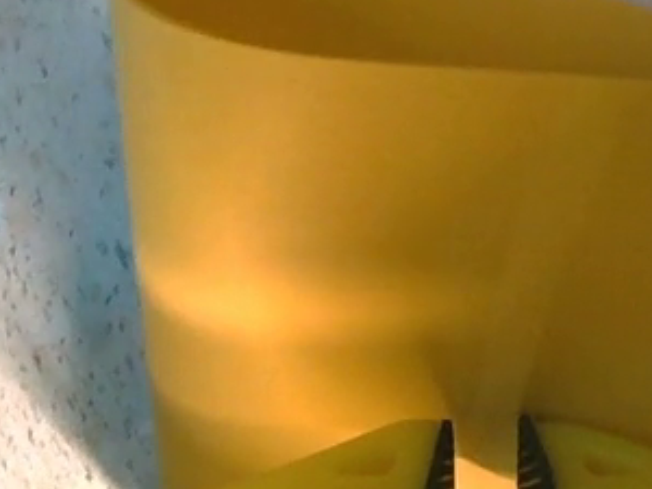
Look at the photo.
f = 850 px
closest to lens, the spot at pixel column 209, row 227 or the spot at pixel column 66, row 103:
the spot at pixel column 209, row 227
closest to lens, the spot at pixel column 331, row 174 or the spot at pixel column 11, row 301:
the spot at pixel column 331, row 174
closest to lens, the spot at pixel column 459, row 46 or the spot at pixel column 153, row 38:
the spot at pixel column 459, row 46
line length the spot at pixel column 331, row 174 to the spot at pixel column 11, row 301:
11.9 cm
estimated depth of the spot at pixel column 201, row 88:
10.2 cm
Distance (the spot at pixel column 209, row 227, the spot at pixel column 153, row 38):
2.4 cm
